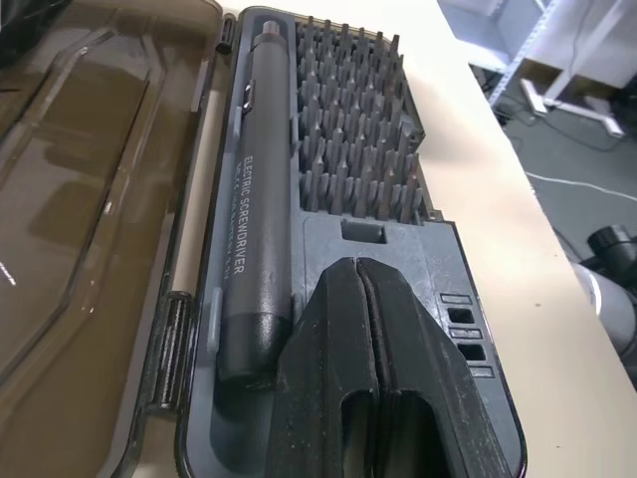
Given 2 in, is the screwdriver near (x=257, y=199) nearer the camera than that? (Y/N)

N

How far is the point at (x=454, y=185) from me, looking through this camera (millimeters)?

The point at (x=454, y=185) sits about 179 mm away.

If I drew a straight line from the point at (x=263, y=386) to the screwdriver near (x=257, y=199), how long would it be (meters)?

Close to 0.051 m.

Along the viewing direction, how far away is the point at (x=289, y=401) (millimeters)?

58 mm.

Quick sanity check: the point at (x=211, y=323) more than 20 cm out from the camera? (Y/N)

N

